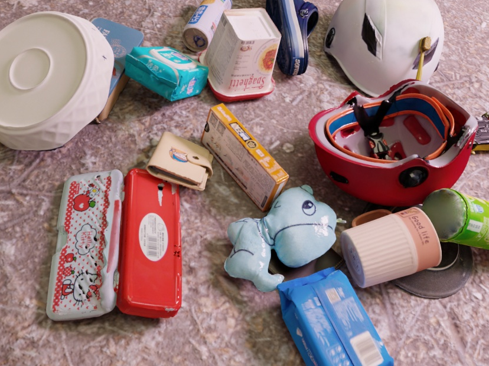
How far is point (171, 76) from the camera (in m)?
0.81
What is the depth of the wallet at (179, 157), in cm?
75.6
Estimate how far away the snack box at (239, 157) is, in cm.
77.6
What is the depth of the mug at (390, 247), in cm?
73.2
